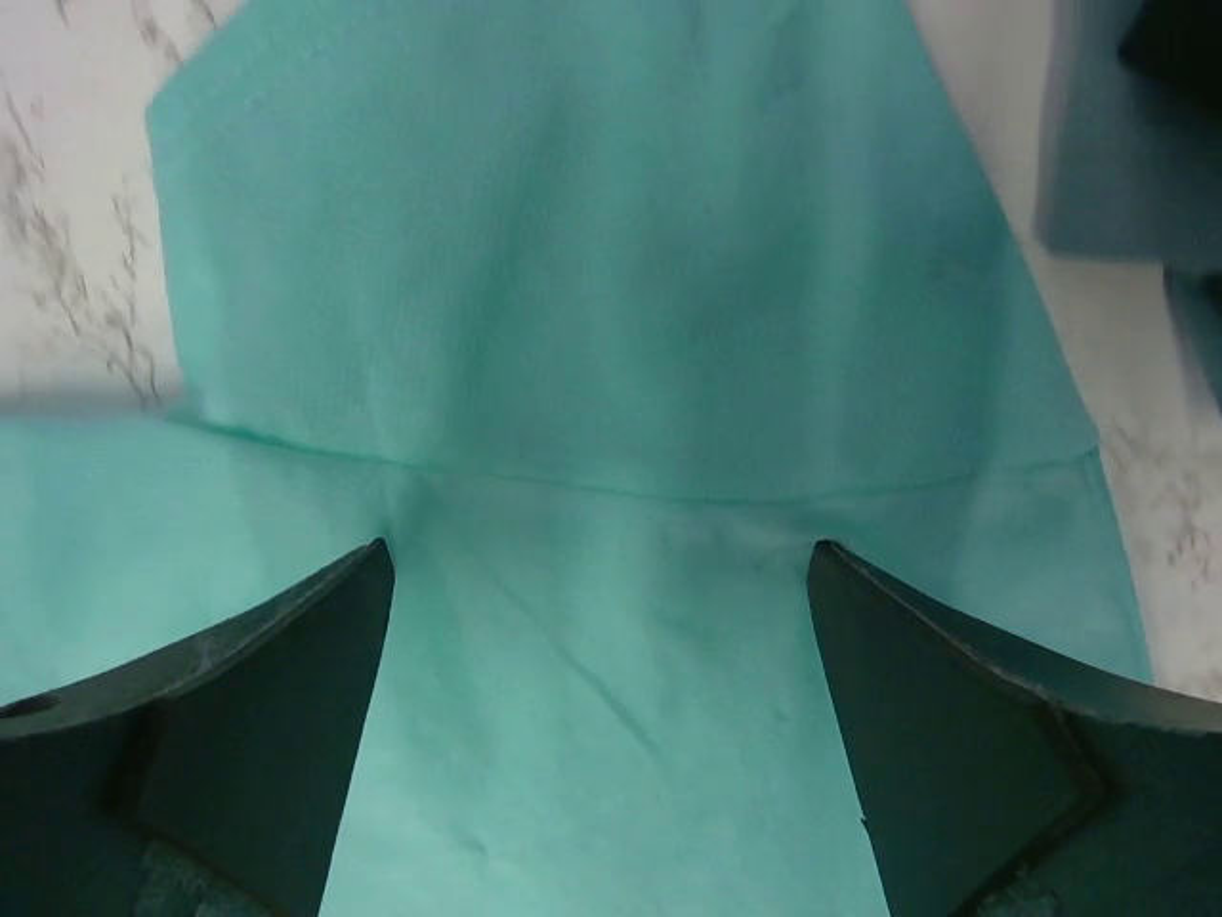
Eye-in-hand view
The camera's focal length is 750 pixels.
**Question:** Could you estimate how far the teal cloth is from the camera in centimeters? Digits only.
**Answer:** 14.6

